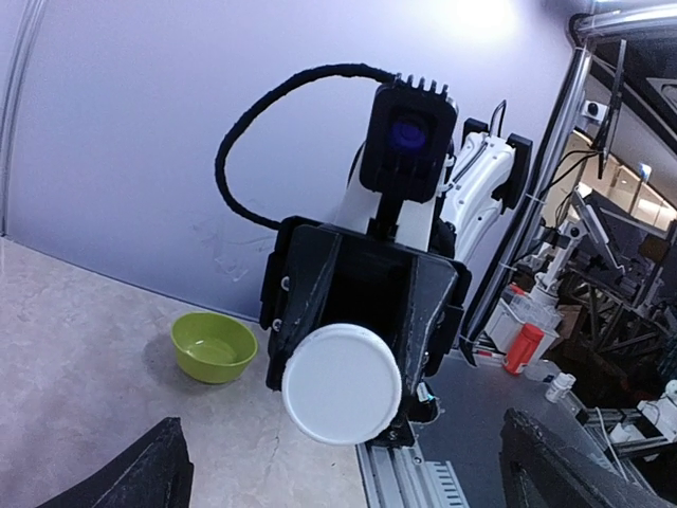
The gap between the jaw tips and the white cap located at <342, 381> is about 23mm.
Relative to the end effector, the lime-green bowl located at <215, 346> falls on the left.
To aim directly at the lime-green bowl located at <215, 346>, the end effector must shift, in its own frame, down.
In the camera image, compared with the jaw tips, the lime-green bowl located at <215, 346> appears higher.
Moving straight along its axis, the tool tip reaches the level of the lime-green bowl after 316mm.
